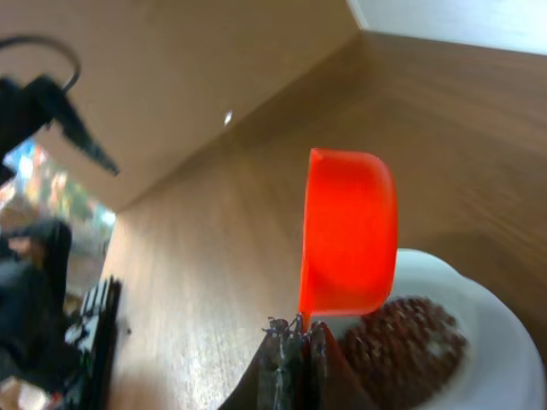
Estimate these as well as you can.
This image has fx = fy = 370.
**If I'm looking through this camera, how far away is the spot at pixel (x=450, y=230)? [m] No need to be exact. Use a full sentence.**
The spot at pixel (x=450, y=230) lies at roughly 0.36 metres from the camera.

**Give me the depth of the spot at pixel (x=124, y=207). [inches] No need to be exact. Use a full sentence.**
Relative to the camera, the spot at pixel (x=124, y=207) sits at a depth of 40 inches.

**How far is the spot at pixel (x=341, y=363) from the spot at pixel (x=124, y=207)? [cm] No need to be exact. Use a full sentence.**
Between the spot at pixel (x=341, y=363) and the spot at pixel (x=124, y=207), the distance is 103 centimetres.

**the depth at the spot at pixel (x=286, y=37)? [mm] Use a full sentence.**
The depth of the spot at pixel (x=286, y=37) is 921 millimetres.

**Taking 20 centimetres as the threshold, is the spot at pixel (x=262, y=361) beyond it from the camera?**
No

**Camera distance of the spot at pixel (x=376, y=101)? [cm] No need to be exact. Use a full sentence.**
The camera is separated from the spot at pixel (x=376, y=101) by 64 centimetres.

